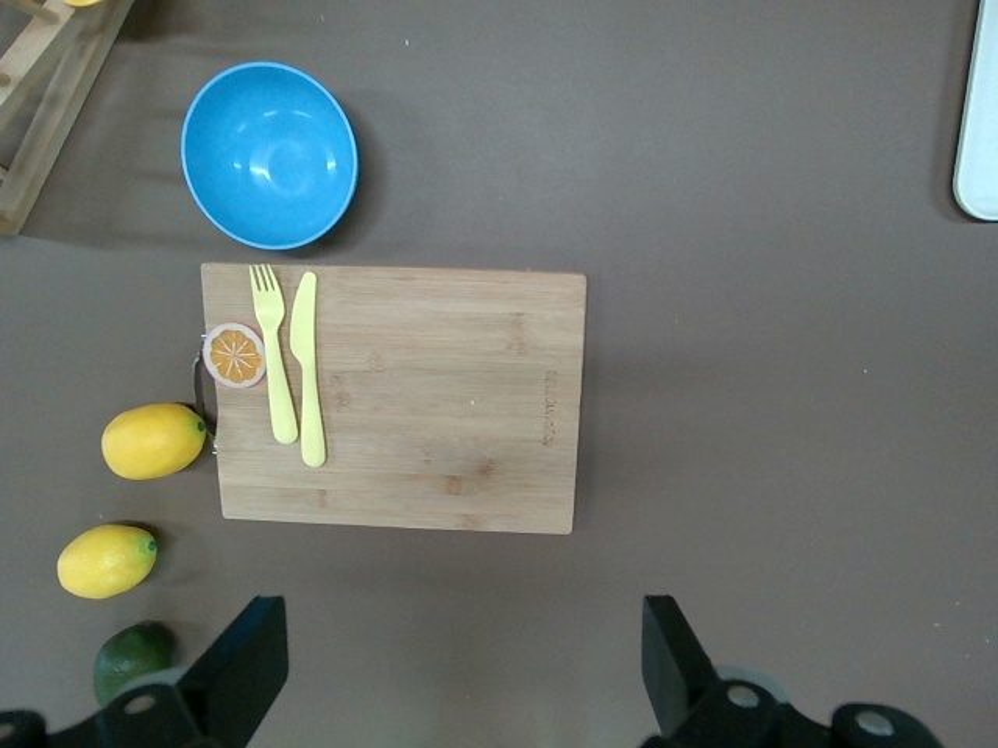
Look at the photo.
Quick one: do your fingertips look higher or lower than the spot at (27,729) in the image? higher
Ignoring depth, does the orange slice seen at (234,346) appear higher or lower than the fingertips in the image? higher
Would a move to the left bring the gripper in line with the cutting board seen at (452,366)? yes
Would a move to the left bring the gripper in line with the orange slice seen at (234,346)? yes
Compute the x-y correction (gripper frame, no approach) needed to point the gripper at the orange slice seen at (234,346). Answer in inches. 9.0 inches left, 2.3 inches up
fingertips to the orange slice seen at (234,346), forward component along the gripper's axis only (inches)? ~14.7 inches
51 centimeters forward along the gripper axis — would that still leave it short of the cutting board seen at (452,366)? no
